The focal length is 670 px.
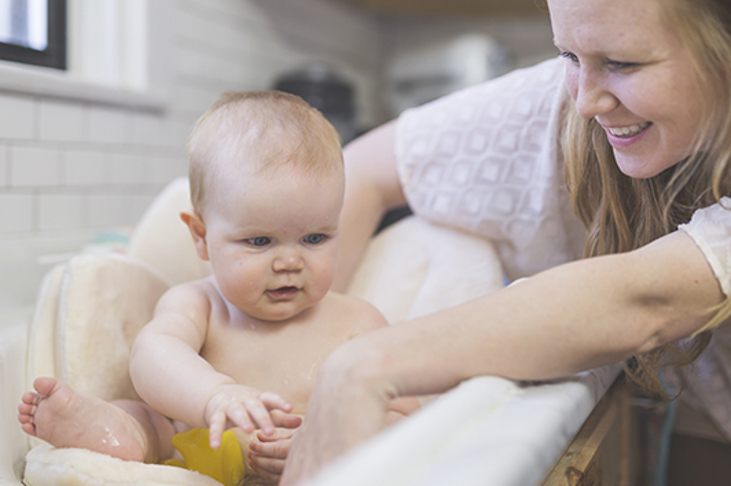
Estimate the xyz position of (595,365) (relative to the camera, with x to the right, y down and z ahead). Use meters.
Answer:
(0.23, 0.12, 0.66)

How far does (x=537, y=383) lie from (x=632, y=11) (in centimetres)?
38

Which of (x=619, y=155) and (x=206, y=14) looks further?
(x=206, y=14)

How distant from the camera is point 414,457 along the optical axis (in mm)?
440

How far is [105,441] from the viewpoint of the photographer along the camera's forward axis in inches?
29.3

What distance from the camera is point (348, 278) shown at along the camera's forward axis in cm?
120

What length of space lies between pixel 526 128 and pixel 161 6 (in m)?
1.26

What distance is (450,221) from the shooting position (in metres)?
1.18

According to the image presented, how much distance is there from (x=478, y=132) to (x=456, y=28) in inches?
90.7

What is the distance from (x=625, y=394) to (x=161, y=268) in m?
0.84

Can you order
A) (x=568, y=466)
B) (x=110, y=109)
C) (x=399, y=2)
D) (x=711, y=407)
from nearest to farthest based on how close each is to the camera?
(x=568, y=466)
(x=711, y=407)
(x=110, y=109)
(x=399, y=2)

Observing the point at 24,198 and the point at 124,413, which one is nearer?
the point at 124,413

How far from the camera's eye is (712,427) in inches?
55.4

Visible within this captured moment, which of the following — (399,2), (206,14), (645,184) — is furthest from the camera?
(399,2)

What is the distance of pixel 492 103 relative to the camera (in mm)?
1130

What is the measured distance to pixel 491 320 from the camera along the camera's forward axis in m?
0.62

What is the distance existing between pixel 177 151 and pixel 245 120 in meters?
1.22

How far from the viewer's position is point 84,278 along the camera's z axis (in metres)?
0.95

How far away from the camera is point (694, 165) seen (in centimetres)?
77

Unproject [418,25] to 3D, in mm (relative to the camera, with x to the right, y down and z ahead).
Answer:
(264, -1084, 3353)

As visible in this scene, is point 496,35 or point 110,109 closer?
point 110,109

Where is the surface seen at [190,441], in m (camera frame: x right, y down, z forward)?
(-0.21, 0.23, 0.79)

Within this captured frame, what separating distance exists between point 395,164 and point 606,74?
51 centimetres
